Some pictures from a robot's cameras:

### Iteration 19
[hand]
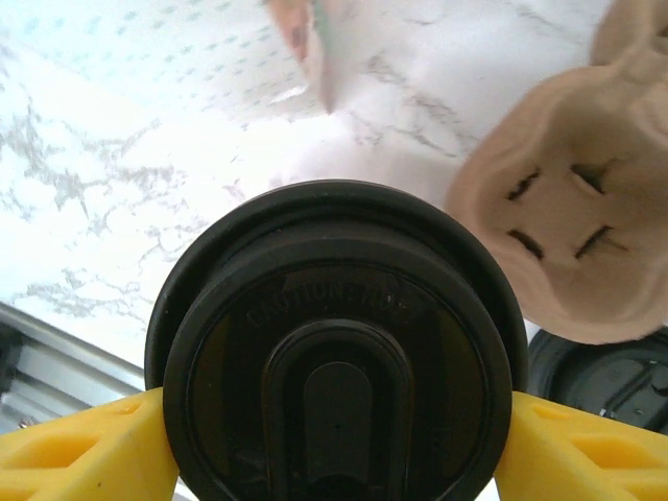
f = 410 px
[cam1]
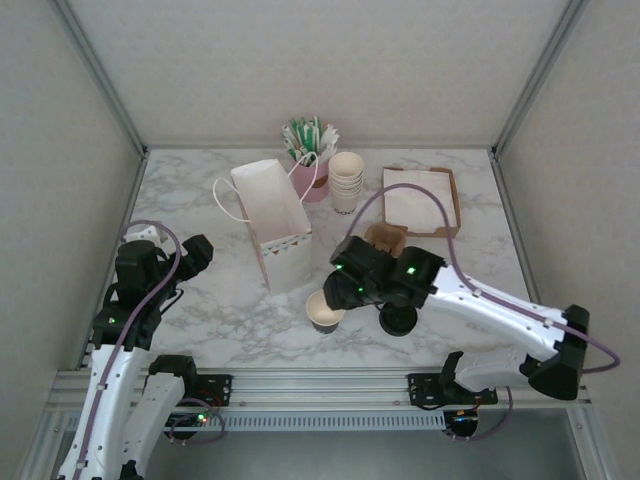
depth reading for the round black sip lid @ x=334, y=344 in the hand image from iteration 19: 8 cm.

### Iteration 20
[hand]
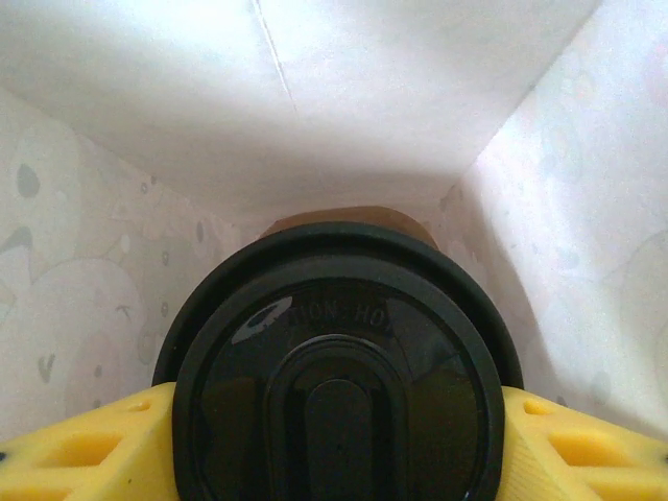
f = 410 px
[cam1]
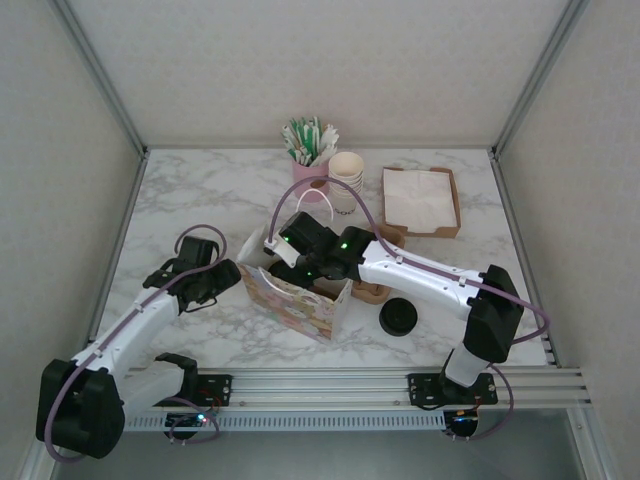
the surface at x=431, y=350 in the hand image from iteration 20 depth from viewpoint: 8 cm.
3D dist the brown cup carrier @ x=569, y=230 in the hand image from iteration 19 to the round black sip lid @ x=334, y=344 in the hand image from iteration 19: 18 cm.
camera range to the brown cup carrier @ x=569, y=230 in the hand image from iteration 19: 21 cm.
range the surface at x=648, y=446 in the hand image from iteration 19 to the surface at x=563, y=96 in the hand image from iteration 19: 16 cm.
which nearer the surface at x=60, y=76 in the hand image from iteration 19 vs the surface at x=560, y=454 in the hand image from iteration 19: The surface at x=560, y=454 in the hand image from iteration 19.
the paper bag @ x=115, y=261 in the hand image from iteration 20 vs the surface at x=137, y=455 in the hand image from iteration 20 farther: The paper bag @ x=115, y=261 in the hand image from iteration 20.
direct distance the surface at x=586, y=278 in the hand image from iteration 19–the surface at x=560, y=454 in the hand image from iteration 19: 17 cm.
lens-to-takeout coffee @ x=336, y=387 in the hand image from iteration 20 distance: 8 cm.
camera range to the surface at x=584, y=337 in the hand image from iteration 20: 9 cm.
